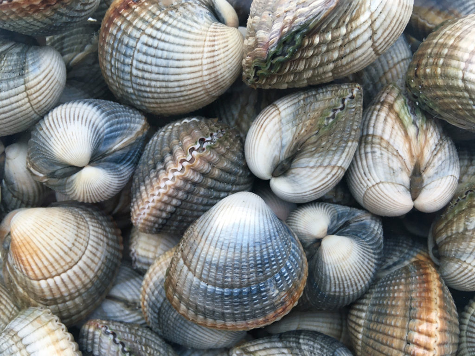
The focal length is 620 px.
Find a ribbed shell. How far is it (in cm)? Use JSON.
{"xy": [236, 267], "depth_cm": 13.3}
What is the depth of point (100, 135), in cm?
14.5
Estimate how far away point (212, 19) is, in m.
0.150
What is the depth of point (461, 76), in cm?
13.8
